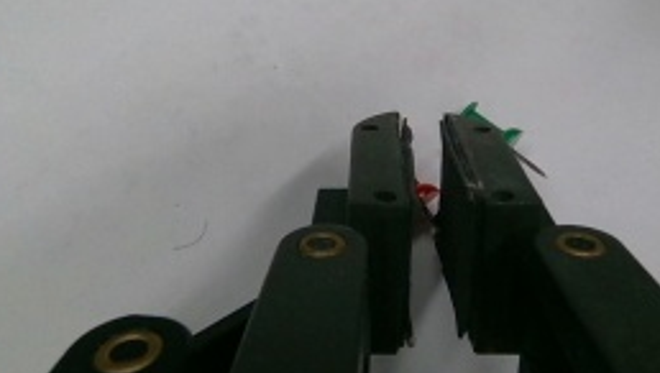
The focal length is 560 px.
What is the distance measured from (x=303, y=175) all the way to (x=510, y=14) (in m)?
0.07

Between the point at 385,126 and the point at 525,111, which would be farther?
the point at 525,111

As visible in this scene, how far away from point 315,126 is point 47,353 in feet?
0.21

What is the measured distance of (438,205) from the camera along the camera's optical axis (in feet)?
0.32

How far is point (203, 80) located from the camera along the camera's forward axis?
0.12 m

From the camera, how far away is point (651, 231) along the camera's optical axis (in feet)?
0.39

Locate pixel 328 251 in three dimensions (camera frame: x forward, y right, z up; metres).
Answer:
(0.072, 0.000, -0.008)

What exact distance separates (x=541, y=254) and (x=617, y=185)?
70 millimetres

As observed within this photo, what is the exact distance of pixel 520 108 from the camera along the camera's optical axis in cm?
12.8

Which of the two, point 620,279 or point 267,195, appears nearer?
point 620,279

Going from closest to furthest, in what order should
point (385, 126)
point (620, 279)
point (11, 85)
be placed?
point (620, 279) → point (385, 126) → point (11, 85)

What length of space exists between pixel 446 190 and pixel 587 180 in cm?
5.0

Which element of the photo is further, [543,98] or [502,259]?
[543,98]

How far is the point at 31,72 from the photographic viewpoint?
0.12m

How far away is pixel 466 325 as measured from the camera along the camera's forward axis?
8.1 centimetres

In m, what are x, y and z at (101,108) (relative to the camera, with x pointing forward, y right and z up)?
(0.116, -0.046, 0.016)

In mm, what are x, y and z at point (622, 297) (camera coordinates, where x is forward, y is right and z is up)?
(58, 32, -12)

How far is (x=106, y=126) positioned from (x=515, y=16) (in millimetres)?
102

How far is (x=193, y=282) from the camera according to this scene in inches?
4.08

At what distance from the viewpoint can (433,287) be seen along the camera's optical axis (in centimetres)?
10.7

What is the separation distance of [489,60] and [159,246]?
0.09m

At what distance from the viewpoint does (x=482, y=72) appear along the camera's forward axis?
132 mm

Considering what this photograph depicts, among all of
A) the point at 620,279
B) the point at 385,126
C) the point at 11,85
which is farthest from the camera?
the point at 11,85
